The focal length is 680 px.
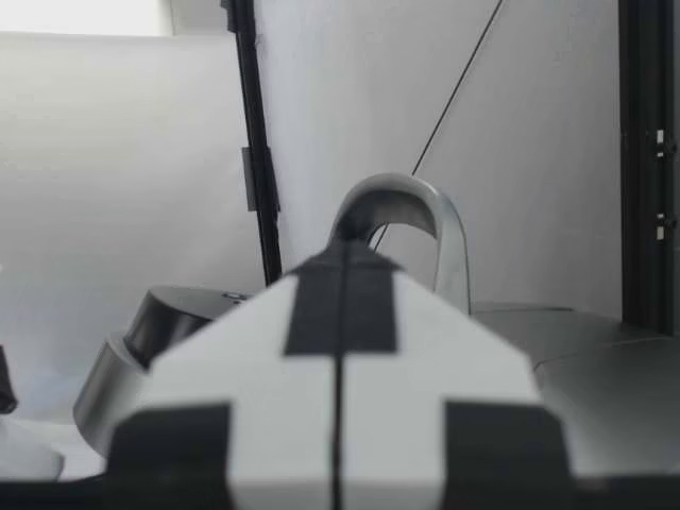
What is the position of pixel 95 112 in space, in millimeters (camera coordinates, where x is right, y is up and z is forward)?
(-303, 192, 850)

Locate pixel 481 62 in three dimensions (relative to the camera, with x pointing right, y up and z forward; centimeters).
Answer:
(10.9, 15.2, 50.6)

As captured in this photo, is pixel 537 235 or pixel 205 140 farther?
pixel 205 140

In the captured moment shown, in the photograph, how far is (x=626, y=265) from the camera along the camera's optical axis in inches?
15.18

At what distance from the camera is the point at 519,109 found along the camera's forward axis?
1.574 ft

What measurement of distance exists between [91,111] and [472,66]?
1.741 feet

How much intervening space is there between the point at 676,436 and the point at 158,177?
738 mm

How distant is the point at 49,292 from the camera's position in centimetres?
90.4

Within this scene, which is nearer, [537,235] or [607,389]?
[607,389]

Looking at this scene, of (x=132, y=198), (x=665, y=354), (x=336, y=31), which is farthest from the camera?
(x=132, y=198)

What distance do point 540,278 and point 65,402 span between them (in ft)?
2.342

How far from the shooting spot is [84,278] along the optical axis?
90.0 centimetres

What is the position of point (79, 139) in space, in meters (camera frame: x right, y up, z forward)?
(-0.326, 0.159, 0.857)

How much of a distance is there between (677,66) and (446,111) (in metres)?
0.222

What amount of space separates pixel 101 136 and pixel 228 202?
18.0cm

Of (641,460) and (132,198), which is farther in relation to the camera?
(132,198)

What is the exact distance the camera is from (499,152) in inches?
19.81

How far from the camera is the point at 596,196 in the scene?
428 mm

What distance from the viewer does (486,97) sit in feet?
1.666

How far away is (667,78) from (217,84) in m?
0.601

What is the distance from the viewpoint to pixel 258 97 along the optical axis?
0.831 m

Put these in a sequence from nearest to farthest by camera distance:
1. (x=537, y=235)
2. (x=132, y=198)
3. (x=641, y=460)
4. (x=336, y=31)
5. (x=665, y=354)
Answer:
(x=641, y=460) → (x=665, y=354) → (x=537, y=235) → (x=336, y=31) → (x=132, y=198)

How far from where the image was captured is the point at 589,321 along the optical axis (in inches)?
15.10
